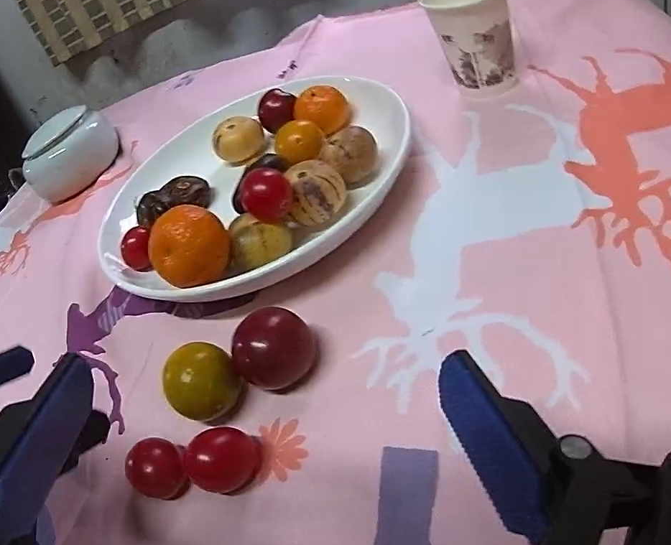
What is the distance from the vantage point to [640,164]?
20.7cm

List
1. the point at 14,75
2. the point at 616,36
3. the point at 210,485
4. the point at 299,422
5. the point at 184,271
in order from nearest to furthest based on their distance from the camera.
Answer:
the point at 210,485, the point at 299,422, the point at 184,271, the point at 616,36, the point at 14,75

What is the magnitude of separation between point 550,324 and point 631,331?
3.9 cm

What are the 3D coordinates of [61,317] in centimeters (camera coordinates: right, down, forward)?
(-22.3, 4.2, 31.2)

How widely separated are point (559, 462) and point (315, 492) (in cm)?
12.4

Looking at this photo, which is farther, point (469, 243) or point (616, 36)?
point (616, 36)

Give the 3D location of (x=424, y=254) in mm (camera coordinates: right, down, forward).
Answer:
(49, -9, 240)

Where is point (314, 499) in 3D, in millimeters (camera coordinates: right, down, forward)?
(-6, 96, 170)

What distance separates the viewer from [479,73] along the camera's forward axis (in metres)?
0.30

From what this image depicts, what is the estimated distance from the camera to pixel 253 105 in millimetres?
399

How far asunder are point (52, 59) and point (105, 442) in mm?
1259

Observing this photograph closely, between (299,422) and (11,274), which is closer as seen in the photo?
(299,422)

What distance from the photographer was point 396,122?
11.70 inches

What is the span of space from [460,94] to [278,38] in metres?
0.81

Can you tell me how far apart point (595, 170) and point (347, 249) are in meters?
0.16

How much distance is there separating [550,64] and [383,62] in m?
0.17

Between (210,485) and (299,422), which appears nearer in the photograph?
(210,485)

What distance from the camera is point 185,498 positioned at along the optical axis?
183 mm

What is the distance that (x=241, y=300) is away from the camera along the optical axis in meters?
0.27

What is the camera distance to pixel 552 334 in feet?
0.59

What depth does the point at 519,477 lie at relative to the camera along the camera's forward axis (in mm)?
78

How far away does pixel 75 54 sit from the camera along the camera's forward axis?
1.00 m

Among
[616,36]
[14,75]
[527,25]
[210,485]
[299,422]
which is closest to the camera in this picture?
[210,485]
